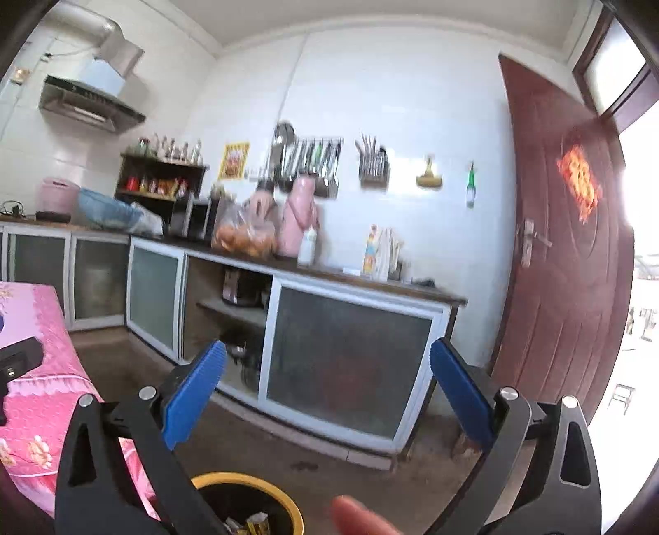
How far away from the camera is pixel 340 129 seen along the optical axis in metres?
1.44

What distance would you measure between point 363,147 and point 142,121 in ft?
4.91

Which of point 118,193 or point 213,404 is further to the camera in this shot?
point 118,193

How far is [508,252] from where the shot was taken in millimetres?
1106

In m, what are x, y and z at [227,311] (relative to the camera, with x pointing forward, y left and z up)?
(1.175, 0.504, -0.221)

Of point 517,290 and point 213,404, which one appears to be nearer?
point 517,290

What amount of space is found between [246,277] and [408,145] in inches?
46.36

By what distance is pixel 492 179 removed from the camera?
44.65 inches

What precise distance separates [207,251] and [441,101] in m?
1.58

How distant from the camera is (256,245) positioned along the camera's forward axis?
3.372 ft

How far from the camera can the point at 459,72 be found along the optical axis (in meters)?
1.18

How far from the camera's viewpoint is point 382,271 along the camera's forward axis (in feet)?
3.45

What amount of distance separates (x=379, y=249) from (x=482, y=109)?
117.7 centimetres

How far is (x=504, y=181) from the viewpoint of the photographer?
3.639ft

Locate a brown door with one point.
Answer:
(576, 255)

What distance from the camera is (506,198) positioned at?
110.8 cm

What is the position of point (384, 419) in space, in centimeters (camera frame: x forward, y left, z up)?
(78.0, -19.9, -54.8)

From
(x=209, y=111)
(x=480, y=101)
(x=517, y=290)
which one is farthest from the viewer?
(x=209, y=111)
